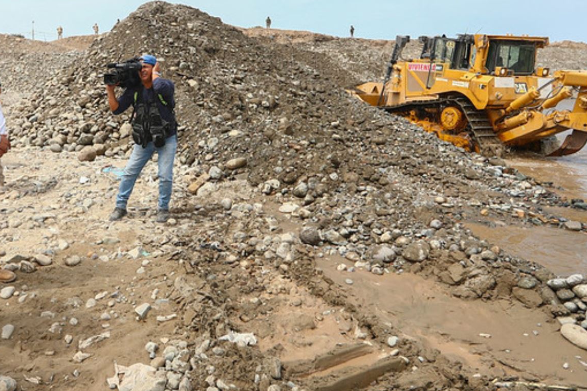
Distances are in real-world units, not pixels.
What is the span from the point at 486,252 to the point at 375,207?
135 centimetres

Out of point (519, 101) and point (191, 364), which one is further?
point (519, 101)

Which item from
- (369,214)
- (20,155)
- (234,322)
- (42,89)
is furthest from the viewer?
(42,89)

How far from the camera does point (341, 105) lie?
9255 mm

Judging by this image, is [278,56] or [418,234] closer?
[418,234]

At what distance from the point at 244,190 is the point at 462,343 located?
124 inches

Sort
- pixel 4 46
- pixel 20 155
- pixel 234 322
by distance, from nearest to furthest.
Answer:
pixel 234 322 → pixel 20 155 → pixel 4 46

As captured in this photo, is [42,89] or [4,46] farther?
[4,46]

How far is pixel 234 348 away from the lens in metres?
3.10

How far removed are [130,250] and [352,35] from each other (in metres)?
32.3

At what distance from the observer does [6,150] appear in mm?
3253

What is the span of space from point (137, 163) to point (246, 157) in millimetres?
1881

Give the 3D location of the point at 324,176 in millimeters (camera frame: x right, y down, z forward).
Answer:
(381, -256, 6306)

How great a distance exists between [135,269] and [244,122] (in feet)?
12.6

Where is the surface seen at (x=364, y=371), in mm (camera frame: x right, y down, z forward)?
(432, 1097, 3194)

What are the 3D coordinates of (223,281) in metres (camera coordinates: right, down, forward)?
(-0.60, 0.71, 4.05)

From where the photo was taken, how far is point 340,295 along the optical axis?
13.6ft

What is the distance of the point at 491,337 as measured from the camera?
386 cm

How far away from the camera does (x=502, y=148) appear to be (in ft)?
33.7

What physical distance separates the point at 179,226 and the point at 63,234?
3.84 feet

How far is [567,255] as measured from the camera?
5722mm

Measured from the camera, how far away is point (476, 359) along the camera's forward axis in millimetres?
3591

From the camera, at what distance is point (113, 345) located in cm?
309
